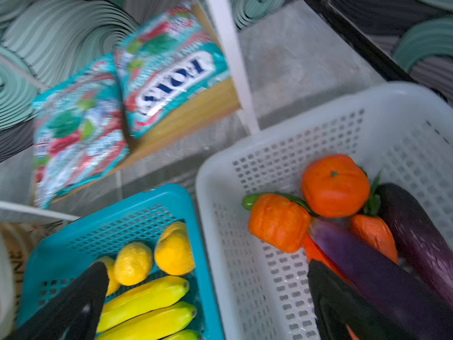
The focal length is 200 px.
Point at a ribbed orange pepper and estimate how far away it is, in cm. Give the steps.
Location: (280, 219)
Edges: (268, 243), (290, 201)
Size in the image = √((290 − 268)² + (243 − 201)²) = 47 px
True size ≈ 5.2 cm
Depth = focal length × true size / size in the image = 200 × 5.2 / 47 = 22.1 cm
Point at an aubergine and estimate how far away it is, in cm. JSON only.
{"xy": [422, 246], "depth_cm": 20.7}
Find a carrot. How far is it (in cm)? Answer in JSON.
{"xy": [368, 228], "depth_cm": 22.8}
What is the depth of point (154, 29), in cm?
25.1
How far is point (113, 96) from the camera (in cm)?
23.4
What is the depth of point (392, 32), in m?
0.37
